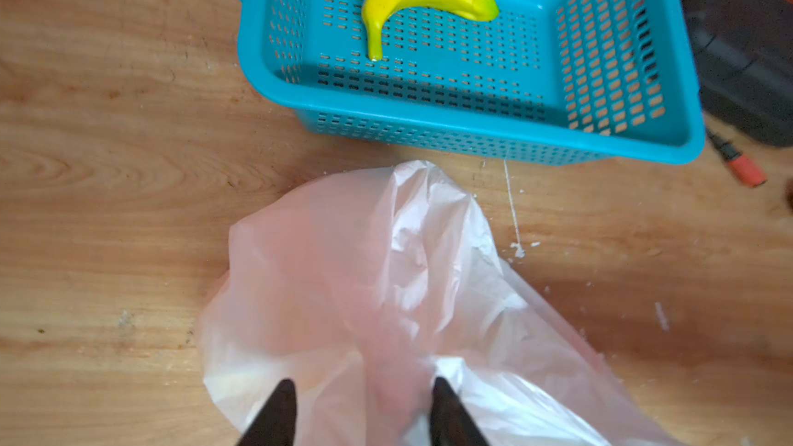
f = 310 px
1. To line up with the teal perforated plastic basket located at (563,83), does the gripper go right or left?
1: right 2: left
1
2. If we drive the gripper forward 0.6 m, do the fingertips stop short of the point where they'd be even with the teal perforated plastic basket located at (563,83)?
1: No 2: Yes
1
